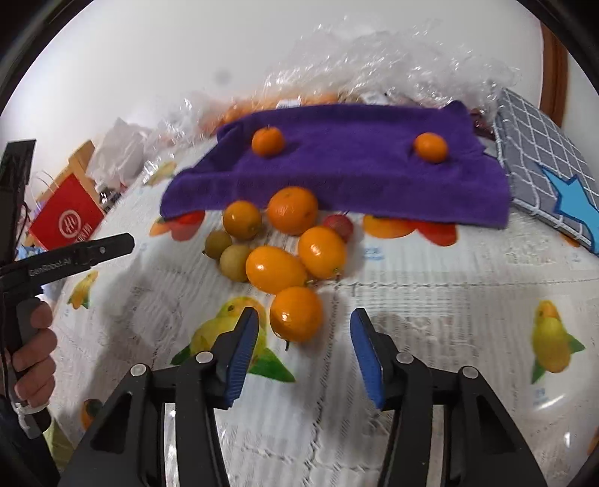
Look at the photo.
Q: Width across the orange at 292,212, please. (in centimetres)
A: ~4 centimetres.
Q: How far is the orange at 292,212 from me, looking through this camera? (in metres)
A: ~0.17 metres.
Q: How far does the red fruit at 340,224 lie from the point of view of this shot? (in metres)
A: ~0.17 metres.
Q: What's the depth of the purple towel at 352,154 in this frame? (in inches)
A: ~10 inches.
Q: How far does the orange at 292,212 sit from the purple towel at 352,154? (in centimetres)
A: ~13 centimetres.
